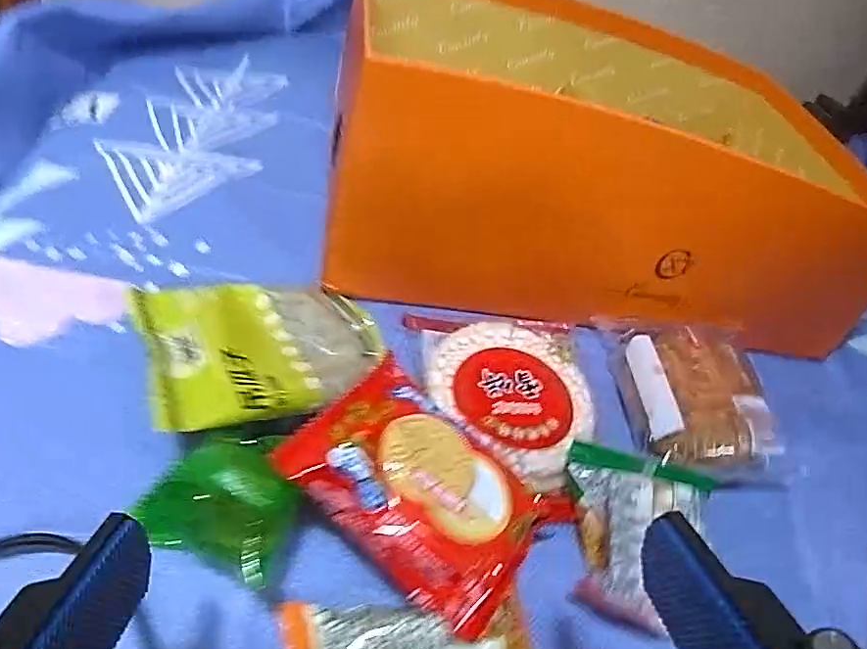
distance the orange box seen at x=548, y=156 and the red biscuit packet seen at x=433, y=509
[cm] 13.8 centimeters
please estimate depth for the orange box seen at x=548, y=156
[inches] 8.6 inches
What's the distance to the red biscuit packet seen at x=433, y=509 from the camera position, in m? 0.169 meters
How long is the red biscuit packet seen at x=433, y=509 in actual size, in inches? 3.0 inches
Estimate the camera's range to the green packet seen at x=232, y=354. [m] 0.205 meters
